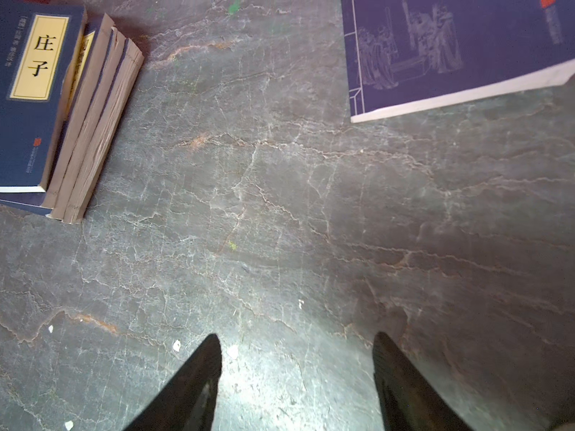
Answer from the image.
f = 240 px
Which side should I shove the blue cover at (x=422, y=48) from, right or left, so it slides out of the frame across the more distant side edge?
right
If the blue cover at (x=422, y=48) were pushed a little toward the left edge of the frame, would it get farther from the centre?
no
